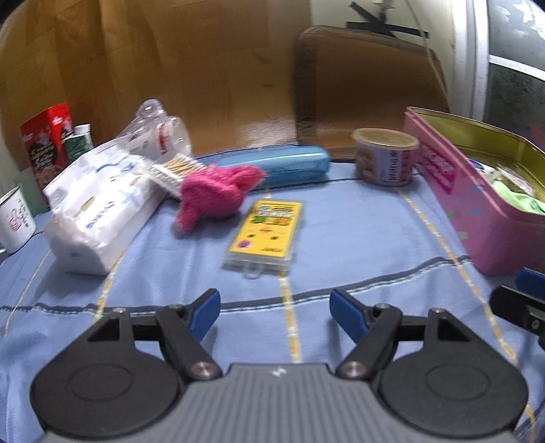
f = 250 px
- Quick one: the pink tin at (x=477, y=211) or the blue oblong case at (x=290, y=165), which is farther out from the camera?
= blue oblong case
- Quick one: the spot at (x=251, y=151) or the blue striped cloth at (x=358, y=245), which is farther out from the camera?
= spot at (x=251, y=151)
- Quick one: the small lidded tub at (x=385, y=157) or the white tissue pack at (x=99, y=211), which is farther out from the camera?
= small lidded tub
- Quick one: the spot at (x=109, y=324) or the spot at (x=409, y=72), which is farther out from the camera?
= spot at (x=409, y=72)
- Quick one: the spot at (x=189, y=197) or the spot at (x=135, y=284), which is farther out from the camera?
= spot at (x=189, y=197)
- how far away is the spot at (x=269, y=54) from the camera in this shot
In centimetres, please. Number only.
= 39.8
- depth from camera for the spot at (x=142, y=119)
In centimetres, please. Number only.
= 38.3
- If I drew a straight line from the pink tin at (x=477, y=211) to the white tissue pack at (x=99, y=211), how long would it be, in centimetres? Number only.
= 35.1
